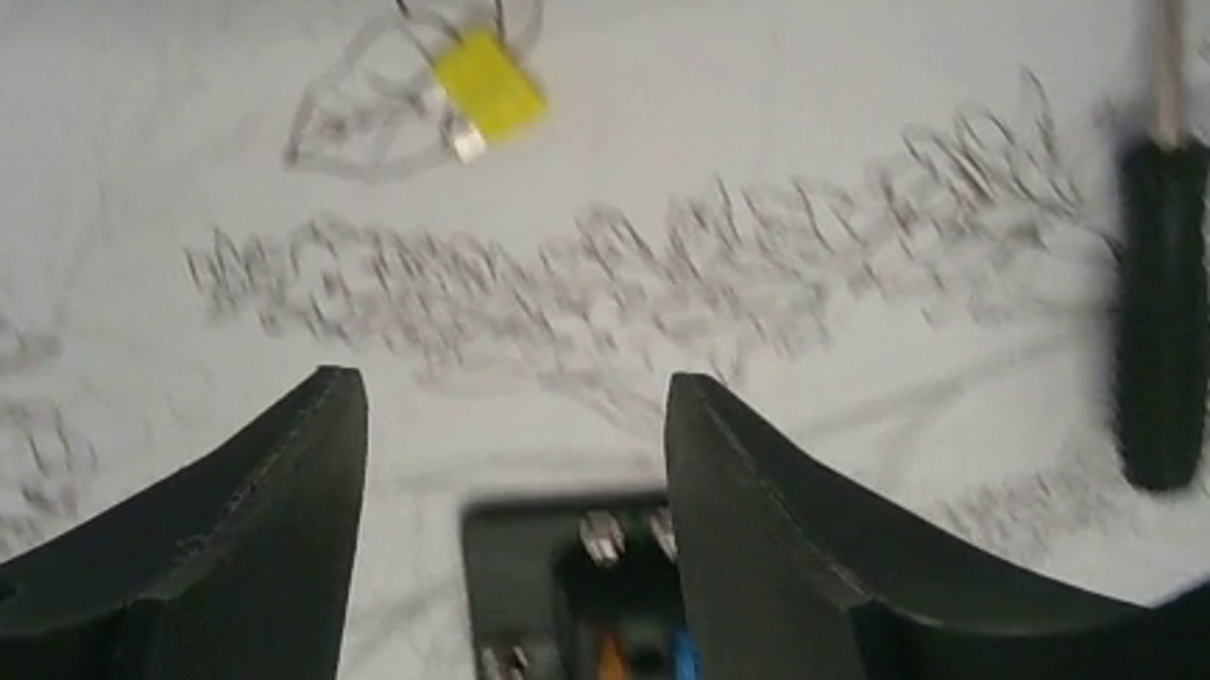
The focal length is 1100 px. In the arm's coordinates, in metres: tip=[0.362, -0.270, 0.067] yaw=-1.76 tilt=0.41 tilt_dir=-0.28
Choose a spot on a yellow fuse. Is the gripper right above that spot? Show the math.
Yellow fuse: pixel (483, 82)
Where the gripper would land: (479, 212)
Offset right in the picture ≈ 0.001 m
Offset up in the picture ≈ 0.027 m
Picture right, in the arm's axes = (cos(yaw), sin(yaw)) = (cos(-1.76), sin(-1.76)) = (-0.188, -0.982)
Picture up, in the arm's axes = (-sin(yaw), cos(yaw)) = (0.982, -0.188)
Move = offset right × picture right + offset up × picture up = 0.001 × (-0.188, -0.982) + 0.027 × (0.982, -0.188) = (0.026, -0.006) m
New position = tip + move = (0.362, -0.270) + (0.026, -0.006) = (0.388, -0.276) m
Distance to move = √(0.026² + (-0.006)²) = 0.027 m
Lined up (within 0.02 m)? 0.027 ≥ 0.02, so no
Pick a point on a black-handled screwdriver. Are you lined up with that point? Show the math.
Black-handled screwdriver: pixel (1166, 171)
Where the gripper would land: (479, 212)
Offset right in the picture ≈ 0.120 m
Offset up in the picture ≈ 0.013 m
Picture right, in the arm's axes = (cos(yaw), sin(yaw)) = (cos(-1.76), sin(-1.76)) = (-0.188, -0.982)
Picture up, in the arm's axes = (-sin(yaw), cos(yaw)) = (0.982, -0.188)
Move = offset right × picture right + offset up × picture up = 0.120 × (-0.188, -0.982) + 0.013 × (0.982, -0.188) = (-0.010, -0.120) m
New position = tip + move = (0.362, -0.270) + (-0.010, -0.120) = (0.352, -0.390) m
Distance to move = √((-0.010)² + (-0.120)²) = 0.120 m
Lined up (within 0.02 m)? 0.120 ≥ 0.02, so no
